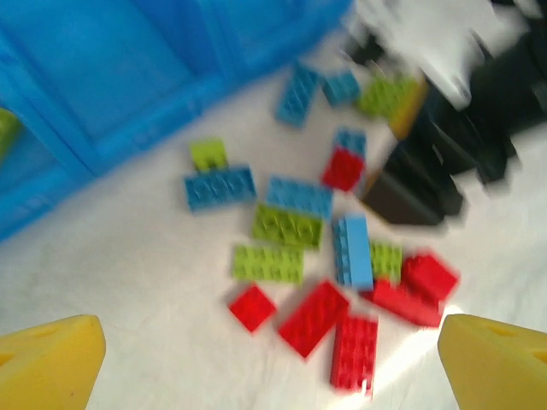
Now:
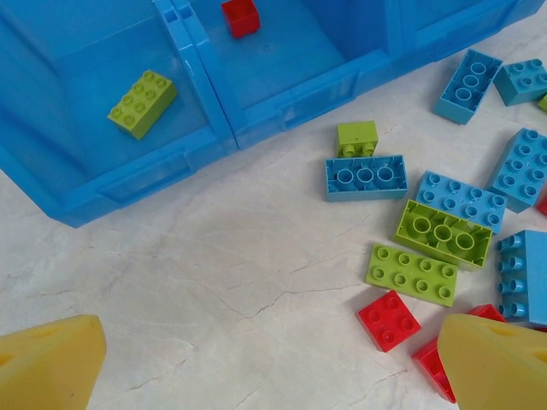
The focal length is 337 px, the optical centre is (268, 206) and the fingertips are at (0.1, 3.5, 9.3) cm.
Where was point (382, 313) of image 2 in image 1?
[248, 302]
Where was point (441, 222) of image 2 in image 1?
[285, 217]
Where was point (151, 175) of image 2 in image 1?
[6, 218]
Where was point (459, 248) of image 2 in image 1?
[301, 235]
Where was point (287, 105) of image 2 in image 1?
[136, 130]
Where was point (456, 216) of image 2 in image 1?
[296, 211]
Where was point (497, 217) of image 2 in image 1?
[327, 206]
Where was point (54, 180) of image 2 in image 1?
out of view
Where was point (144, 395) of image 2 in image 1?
out of view
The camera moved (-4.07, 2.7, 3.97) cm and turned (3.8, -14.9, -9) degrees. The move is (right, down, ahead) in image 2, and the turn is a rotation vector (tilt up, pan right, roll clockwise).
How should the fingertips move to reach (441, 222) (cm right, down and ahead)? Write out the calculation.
Same point in image 1: (285, 217)
Lens distortion: small
Without the rotation = (285, 217) rotated by (-3.8, 14.9, 9) degrees = (372, 250)
Disparity in x = 372 - 441 = -69 px
Pixels from centre = 372 - 268 = 104 px
Depth = (focal length * move right - pixels from centre * move ahead) / disparity = (337 * (-4.07) - 104 * 3.97) / (-69) = (-1371.59 - 412.88) / (-69) = -1784.47 / (-69) = 25.9 cm
Right of the camera ≈ 13.5 cm
Down from the camera ≈ 1.3 cm
Offset = (right, down, depth) - fingertips = (13.5, 1.3, 25.9) - (0.1, 3.5, 9.3) = (13.4, -2.2, 16.6) cm
Is that point where the fingertips would close? no
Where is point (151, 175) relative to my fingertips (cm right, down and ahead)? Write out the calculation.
Same point in image 1: (6, 218)
Lens distortion: small
Without the rotation = (6, 218) rotated by (-3.8, 14.9, 9) degrees = (124, 208)
Disparity in y = 208 - 175 = 33 px
Pixels from centre = 208 - 206 = 2 px
Depth = (focal length * move down - pixels from centre * move ahead) / disparity = (337 * 2.7 - 2 * 3.97) / 33 = (909.9 - 7.94) / 33 = 901.96 / 33 = 27.3 cm
Right of the camera = (x - centre x) * depth / focal length = (151 - 268) * 27.3 / 337 = -9.5 cm
Down from the camera = (y - centre y) * depth / focal length = (175 - 206) * 27.3 / 337 = -2.5 cm
Offset = (right, down, depth) - fingertips = (-9.5, -2.5, 27.3) - (0.1, 3.5, 9.3) = (-9.6, -6.0, 18.0) cm
Is that point where the fingertips would close? no
